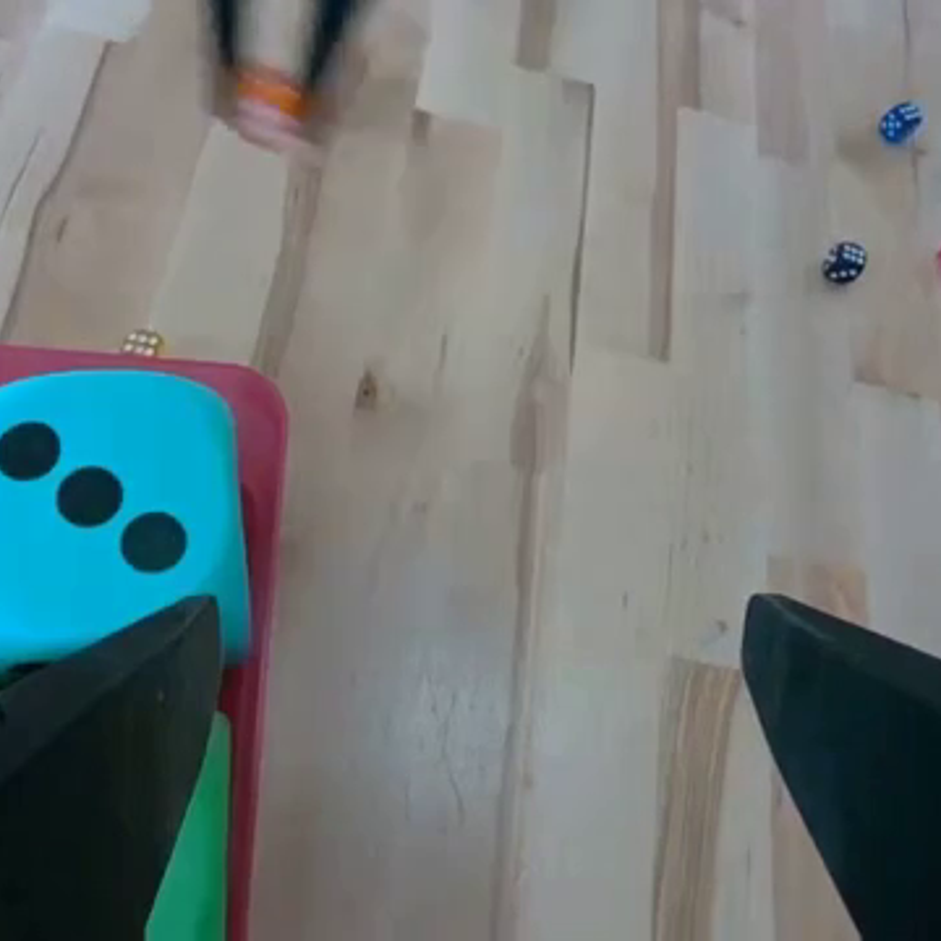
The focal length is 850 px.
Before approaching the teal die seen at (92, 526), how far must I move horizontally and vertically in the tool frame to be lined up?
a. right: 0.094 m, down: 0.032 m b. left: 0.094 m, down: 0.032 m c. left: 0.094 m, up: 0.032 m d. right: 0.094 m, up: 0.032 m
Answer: b
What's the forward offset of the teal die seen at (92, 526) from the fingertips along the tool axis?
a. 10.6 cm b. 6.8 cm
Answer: a
